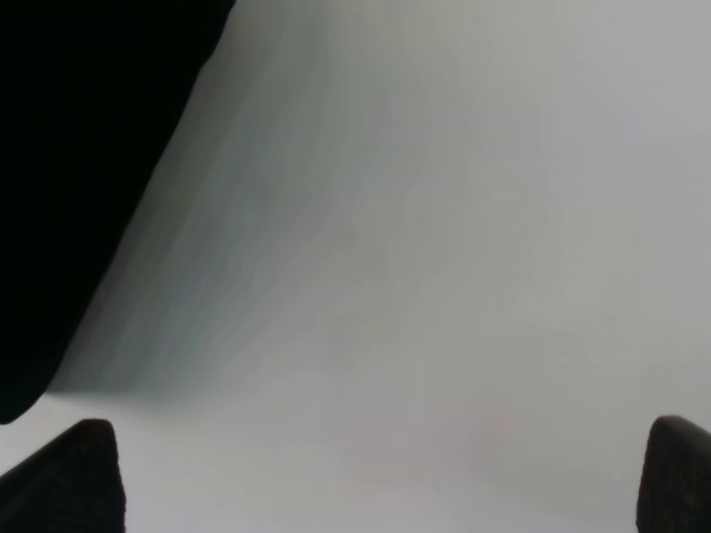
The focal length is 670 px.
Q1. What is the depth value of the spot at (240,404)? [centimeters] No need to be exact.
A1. 23 cm

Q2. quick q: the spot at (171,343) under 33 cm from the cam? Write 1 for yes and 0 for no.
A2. 1

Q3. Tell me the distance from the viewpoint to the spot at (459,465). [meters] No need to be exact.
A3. 0.23 m

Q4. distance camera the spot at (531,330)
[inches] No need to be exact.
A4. 9 in

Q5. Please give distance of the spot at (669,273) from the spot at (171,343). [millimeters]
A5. 167 mm

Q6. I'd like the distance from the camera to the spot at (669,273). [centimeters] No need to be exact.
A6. 23 cm

